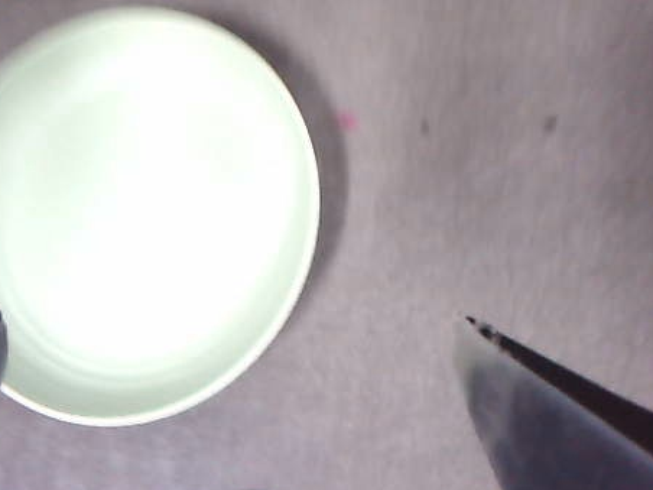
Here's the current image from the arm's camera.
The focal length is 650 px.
Prompt: The gripper must shift which way to line up with the plate at pixel 124,198, left or right?
Response: left

Prompt: How far does the hand need to go straight ahead to be even with the plate at pixel 124,198?
Response: 7.9 in

